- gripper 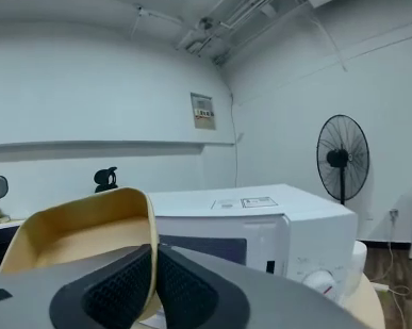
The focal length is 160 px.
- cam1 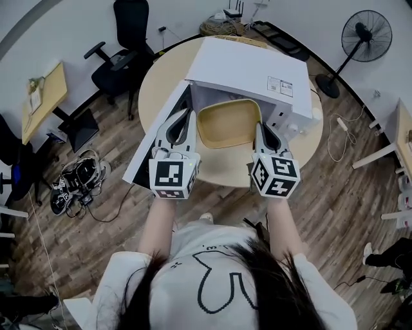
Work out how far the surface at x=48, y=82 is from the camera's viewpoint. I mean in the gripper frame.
Approximately 1.01 meters

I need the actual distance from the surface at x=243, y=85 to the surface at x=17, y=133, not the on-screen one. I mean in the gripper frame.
Approximately 3.28 meters

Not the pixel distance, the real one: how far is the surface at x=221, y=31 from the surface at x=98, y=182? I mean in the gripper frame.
Approximately 2.85 meters

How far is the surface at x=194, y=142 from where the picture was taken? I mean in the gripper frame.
Approximately 2.31 meters

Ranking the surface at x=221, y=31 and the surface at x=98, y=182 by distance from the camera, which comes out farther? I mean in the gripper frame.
The surface at x=221, y=31

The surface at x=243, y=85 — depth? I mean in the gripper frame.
Approximately 2.74 meters

